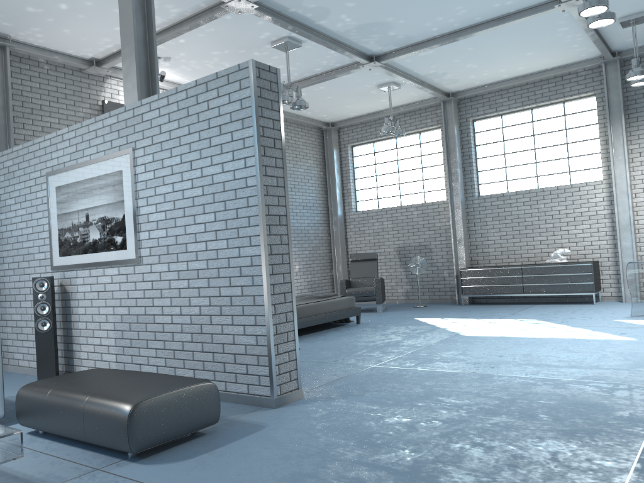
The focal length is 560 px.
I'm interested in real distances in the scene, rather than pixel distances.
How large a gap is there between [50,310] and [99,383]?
2184mm

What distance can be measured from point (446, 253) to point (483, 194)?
133 cm

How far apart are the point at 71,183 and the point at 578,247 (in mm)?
7971

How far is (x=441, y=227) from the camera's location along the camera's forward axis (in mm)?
10996

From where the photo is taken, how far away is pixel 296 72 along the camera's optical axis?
8.83 metres

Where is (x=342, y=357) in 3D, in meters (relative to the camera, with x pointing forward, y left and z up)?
(5.76, -0.21, -1.20)

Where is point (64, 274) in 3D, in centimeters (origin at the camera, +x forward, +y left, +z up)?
(559, 258, -33)

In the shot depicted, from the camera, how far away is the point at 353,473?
265 centimetres

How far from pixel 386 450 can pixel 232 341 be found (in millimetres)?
1644

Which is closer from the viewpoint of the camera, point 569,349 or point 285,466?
point 285,466

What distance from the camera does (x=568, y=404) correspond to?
3533 millimetres

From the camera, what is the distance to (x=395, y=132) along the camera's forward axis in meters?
9.84

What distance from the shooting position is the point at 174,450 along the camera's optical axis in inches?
125

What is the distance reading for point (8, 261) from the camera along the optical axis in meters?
6.30

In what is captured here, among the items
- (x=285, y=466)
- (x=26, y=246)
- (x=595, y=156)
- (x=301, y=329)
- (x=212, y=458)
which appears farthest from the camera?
(x=595, y=156)

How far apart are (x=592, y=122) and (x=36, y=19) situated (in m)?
8.52

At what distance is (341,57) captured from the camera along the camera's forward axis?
8.30 m

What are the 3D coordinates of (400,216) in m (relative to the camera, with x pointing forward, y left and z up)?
(11.54, -1.63, 0.51)

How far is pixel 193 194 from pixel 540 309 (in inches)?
254

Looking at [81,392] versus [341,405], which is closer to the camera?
[81,392]

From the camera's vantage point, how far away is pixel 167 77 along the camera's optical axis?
8.65 meters

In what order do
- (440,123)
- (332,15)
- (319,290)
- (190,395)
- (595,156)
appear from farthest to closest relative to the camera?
1. (319,290)
2. (440,123)
3. (595,156)
4. (332,15)
5. (190,395)

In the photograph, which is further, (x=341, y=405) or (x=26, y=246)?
(x=26, y=246)
